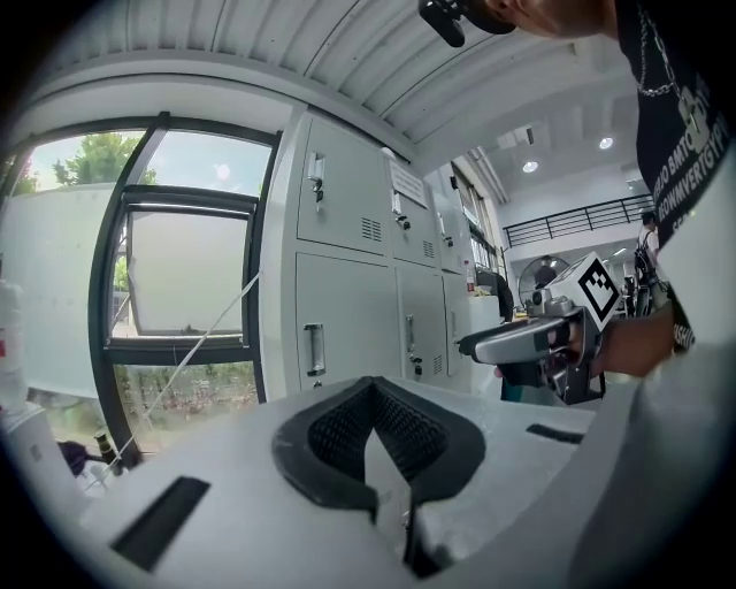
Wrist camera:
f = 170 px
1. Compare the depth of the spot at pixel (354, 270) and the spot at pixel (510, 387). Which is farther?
The spot at pixel (510, 387), by depth.
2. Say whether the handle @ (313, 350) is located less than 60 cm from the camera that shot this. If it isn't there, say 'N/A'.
yes
